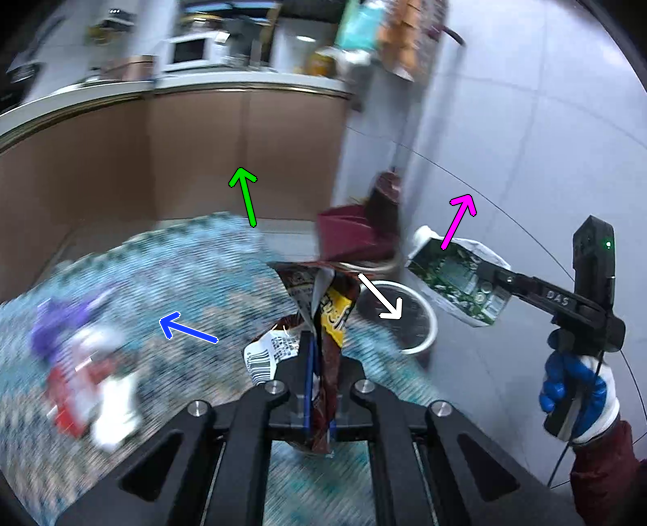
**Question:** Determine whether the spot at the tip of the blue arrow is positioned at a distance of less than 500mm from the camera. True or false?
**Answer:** True.

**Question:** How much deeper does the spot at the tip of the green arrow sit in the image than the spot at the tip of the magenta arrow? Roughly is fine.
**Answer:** The spot at the tip of the green arrow is farther by 481mm.

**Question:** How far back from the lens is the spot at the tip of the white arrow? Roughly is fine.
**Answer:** Estimated at 720mm.

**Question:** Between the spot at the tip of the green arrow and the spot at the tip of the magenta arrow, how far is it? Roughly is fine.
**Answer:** Close to 915mm.

